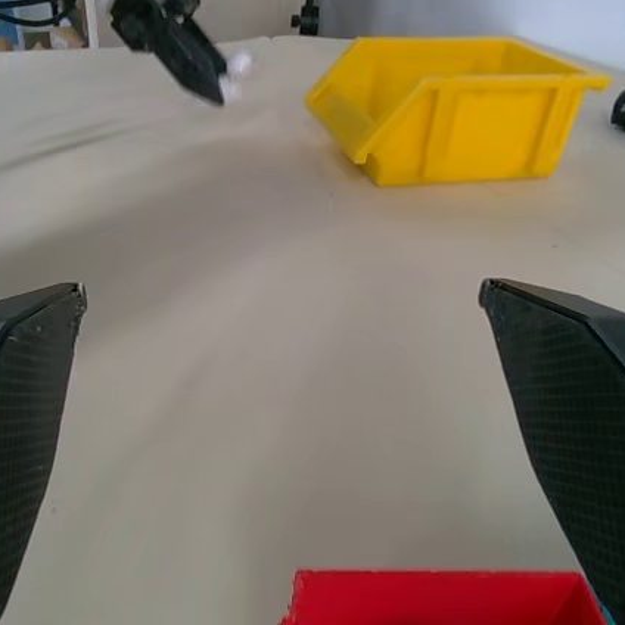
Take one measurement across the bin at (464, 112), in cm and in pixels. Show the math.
Physical span ≈ 18.9 cm
Endpoints: (313, 112), (577, 112)
Span in the image = 577 − 313 = 264 px
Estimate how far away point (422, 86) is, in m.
0.36
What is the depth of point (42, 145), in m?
0.45
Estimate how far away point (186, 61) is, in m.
0.39
